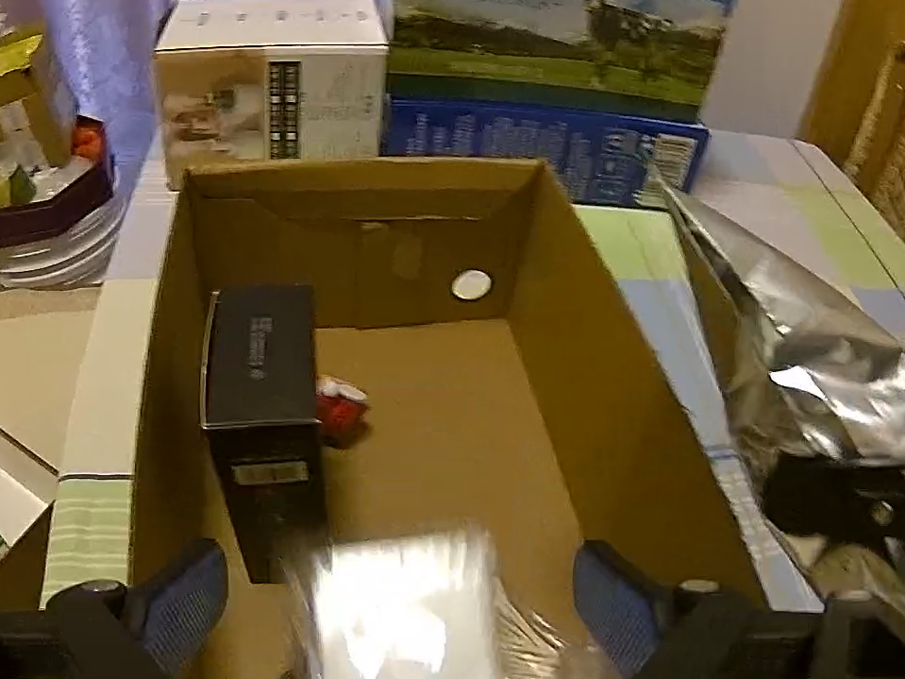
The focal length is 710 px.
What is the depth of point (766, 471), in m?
0.17
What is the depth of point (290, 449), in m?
0.26
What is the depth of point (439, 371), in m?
0.45
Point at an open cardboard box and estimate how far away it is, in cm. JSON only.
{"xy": [620, 349], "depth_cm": 32.4}
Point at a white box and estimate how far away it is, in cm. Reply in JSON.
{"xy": [271, 94], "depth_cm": 51.4}
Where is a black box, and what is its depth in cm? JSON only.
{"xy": [262, 386], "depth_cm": 26.4}
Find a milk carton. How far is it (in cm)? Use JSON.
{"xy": [563, 18], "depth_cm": 47.6}
